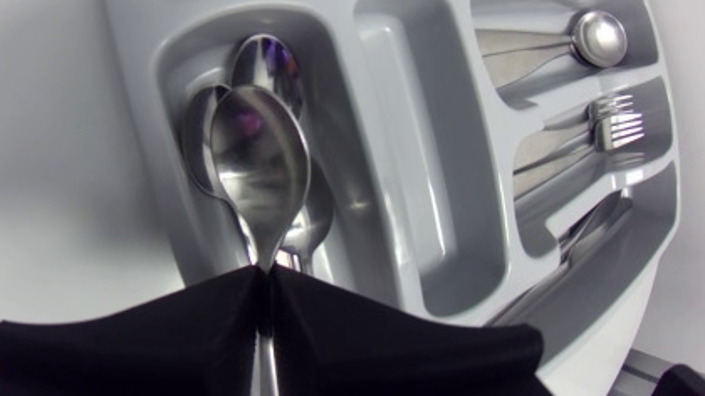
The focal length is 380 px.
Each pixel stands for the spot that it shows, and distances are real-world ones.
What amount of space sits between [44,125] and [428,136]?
159 mm

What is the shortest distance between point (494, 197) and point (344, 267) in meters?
0.07

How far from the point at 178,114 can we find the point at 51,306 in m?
0.10

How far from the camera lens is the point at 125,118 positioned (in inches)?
4.80

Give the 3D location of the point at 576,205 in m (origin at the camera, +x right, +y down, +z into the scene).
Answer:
(0.140, 0.007, 0.206)

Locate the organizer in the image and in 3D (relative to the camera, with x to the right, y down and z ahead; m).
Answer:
[135,5], at (-0.064, -0.060, 0.092)

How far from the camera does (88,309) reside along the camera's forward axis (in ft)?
0.40

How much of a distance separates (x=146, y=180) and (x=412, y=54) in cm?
11.9

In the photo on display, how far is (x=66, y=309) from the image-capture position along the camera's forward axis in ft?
0.38

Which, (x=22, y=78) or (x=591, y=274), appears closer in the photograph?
(x=22, y=78)

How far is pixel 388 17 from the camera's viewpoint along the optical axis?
5.76 inches

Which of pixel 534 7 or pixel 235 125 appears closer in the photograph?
pixel 235 125

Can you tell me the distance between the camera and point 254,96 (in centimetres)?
10.1

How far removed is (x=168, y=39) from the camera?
9.7 cm

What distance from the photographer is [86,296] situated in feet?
0.39

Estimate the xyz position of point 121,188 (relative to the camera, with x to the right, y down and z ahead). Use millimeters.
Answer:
(-85, -3, 124)

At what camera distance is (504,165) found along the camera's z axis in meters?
0.14

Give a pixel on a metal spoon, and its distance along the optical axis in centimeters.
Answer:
(257, 155), 10.2 centimeters

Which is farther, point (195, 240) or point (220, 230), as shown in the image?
point (220, 230)
